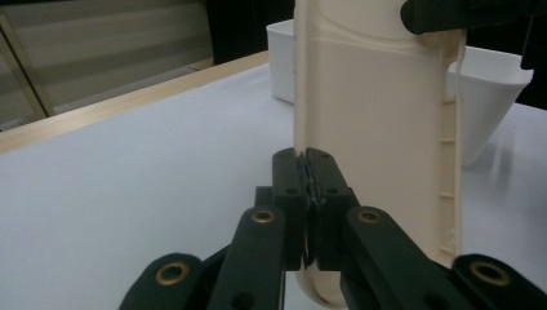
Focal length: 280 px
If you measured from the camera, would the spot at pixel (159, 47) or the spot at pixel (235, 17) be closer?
Closer: the spot at pixel (235, 17)
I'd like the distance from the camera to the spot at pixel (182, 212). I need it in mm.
231mm or so.
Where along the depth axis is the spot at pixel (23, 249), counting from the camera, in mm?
It's 199mm away.
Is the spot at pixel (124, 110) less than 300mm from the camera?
No
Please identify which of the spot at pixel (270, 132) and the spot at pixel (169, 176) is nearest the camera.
Should be the spot at pixel (169, 176).
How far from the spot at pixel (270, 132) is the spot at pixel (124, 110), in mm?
Best guess: 220mm.
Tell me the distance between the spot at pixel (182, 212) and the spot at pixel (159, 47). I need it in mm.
I get 1514mm.
